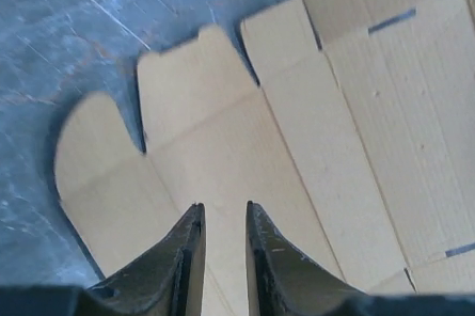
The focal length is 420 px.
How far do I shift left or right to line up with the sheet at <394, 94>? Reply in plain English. My estimate is 11.2 centimeters right.
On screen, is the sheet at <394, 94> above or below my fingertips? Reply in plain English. In the picture, the sheet at <394, 94> is above the fingertips.
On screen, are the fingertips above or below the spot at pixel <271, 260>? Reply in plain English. The fingertips appear above the spot at pixel <271, 260> in the photo.
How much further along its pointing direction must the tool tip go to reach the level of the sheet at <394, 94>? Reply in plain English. I'd say 13.0 centimeters.
